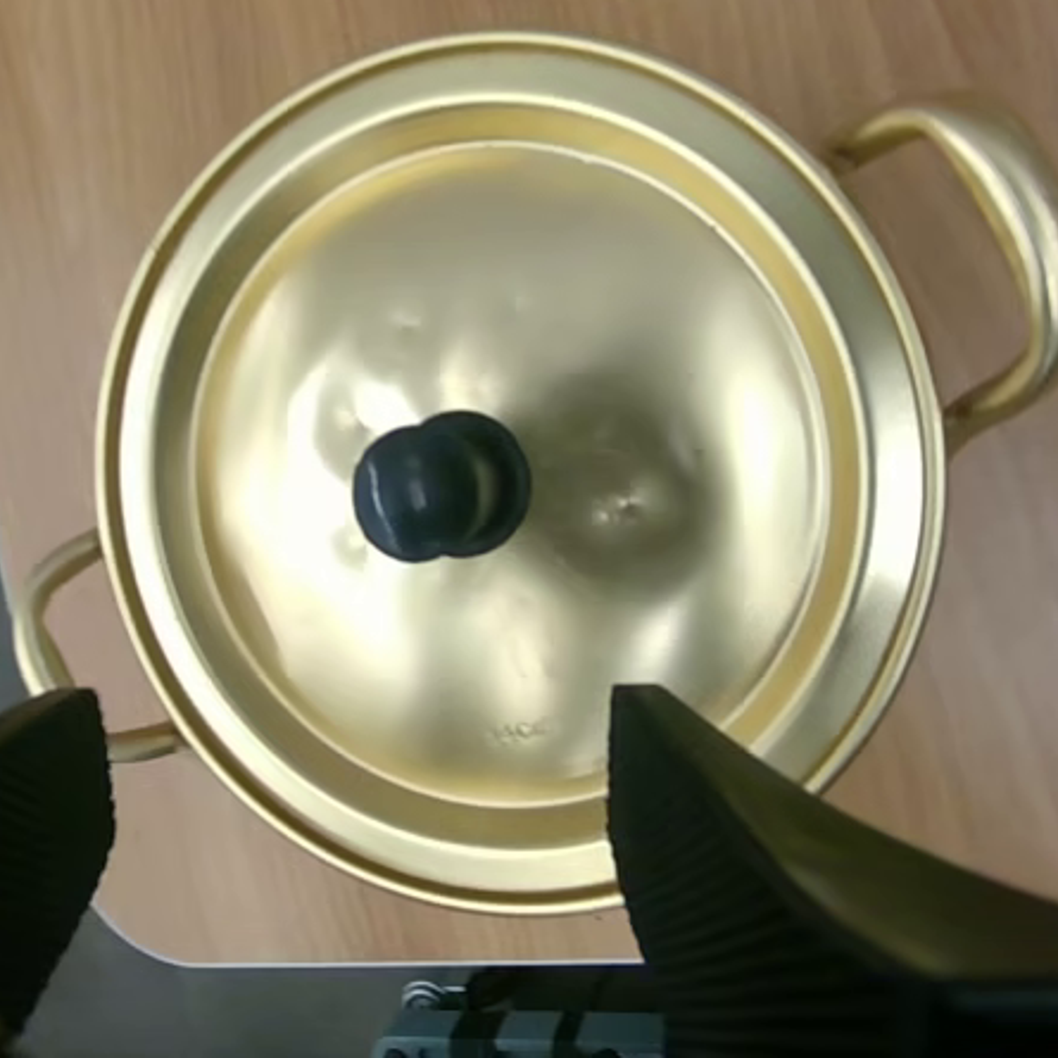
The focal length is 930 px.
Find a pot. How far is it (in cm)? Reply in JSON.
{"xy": [1033, 212], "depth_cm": 12.5}
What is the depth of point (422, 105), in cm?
17.4
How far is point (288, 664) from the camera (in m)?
0.197
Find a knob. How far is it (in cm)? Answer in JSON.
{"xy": [441, 490], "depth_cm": 15.3}
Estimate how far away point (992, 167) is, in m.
0.128
